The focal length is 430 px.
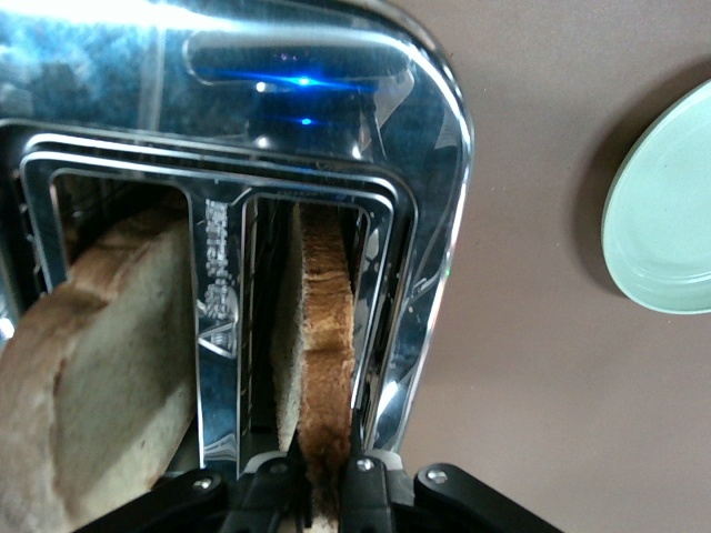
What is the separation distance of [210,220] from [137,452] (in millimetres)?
96

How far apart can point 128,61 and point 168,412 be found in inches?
5.12

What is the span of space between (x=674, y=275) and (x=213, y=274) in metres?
0.38

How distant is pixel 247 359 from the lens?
15.9 centimetres

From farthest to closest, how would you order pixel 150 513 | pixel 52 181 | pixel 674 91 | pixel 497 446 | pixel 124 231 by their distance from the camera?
pixel 497 446
pixel 674 91
pixel 124 231
pixel 52 181
pixel 150 513

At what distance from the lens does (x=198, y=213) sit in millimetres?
124

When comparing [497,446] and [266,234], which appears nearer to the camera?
[266,234]

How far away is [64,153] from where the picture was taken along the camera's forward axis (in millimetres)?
113

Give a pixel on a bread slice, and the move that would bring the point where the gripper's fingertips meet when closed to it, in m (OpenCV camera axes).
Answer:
(323, 334), offset (0.000, -0.044, -0.037)

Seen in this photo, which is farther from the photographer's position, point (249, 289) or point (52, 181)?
point (249, 289)

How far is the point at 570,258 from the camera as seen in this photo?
352mm

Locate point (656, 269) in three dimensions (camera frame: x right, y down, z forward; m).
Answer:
(0.245, -0.002, 0.352)

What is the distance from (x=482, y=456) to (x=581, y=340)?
0.568ft

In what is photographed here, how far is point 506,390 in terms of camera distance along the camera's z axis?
0.42 meters

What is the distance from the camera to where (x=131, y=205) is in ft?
0.50

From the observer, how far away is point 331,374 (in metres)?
0.12

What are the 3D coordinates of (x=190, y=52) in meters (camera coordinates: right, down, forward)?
(-0.040, -0.052, 0.101)

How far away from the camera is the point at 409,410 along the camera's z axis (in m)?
0.17
